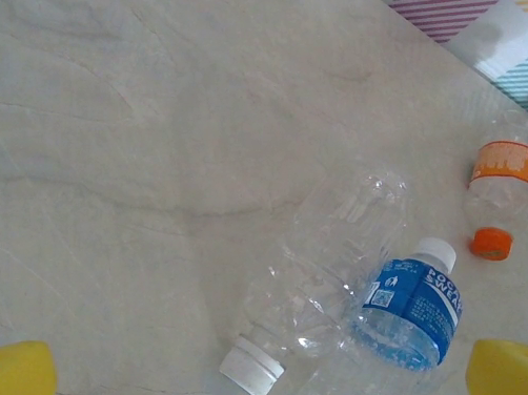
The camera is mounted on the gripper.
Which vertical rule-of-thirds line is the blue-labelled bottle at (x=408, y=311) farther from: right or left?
left
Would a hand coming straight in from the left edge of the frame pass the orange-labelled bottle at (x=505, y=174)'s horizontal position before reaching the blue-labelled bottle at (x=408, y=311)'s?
no
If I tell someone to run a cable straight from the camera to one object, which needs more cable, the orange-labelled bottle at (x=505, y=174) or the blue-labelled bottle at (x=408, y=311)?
the orange-labelled bottle
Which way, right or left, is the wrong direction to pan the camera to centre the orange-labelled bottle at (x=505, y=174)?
left
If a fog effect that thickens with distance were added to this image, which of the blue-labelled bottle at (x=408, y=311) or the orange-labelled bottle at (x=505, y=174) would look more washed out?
the orange-labelled bottle
